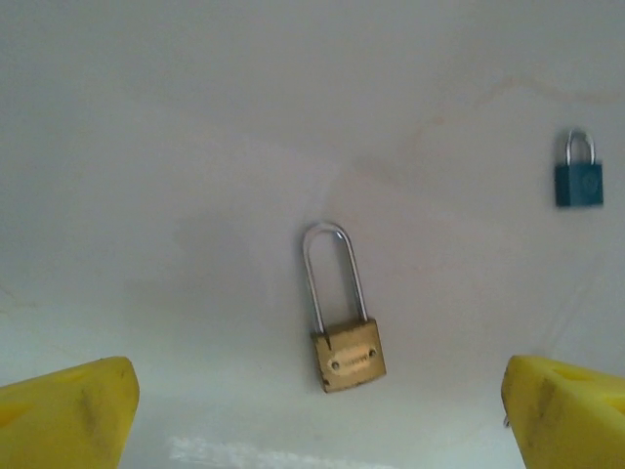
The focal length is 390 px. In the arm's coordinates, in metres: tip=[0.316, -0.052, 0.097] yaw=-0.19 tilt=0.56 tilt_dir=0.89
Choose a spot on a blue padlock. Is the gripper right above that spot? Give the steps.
Blue padlock: at (578, 178)
Where the gripper would land: (268, 320)
Gap right in the picture ≈ 0.161 m
Gap up in the picture ≈ 0.065 m
Picture right, in the arm's axes = (cos(yaw), sin(yaw)) = (cos(-0.19), sin(-0.19)) = (0.982, -0.189)
Picture up, in the arm's axes = (-sin(yaw), cos(yaw)) = (0.189, 0.982)
Move = gap right × picture right + gap up × picture up = 0.161 × (0.982, -0.189) + 0.065 × (0.189, 0.982) = (0.170, 0.033) m
New position = tip + move = (0.316, -0.052) + (0.170, 0.033) = (0.486, -0.019) m
Length of the move = √(0.170² + 0.033²) = 0.173 m
Lined up (within 0.02 m)? 0.173 ≥ 0.02, so no
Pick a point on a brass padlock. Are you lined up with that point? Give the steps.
Brass padlock: at (350, 359)
Where the gripper would land: (268, 320)
Gap right in the picture ≈ 0.034 m
Gap up in the picture ≈ -0.017 m
Picture right, in the arm's axes = (cos(yaw), sin(yaw)) = (cos(-0.19), sin(-0.19)) = (0.982, -0.189)
Picture up, in the arm's axes = (-sin(yaw), cos(yaw)) = (0.189, 0.982)
Move = gap right × picture right + gap up × picture up = 0.034 × (0.982, -0.189) + (-0.017) × (0.189, 0.982) = (0.030, -0.023) m
New position = tip + move = (0.316, -0.052) + (0.030, -0.023) = (0.346, -0.075) m
Length of the move = √(0.030² + (-0.023)²) = 0.038 m
Lined up (within 0.02 m)? 0.038 ≥ 0.02, so no
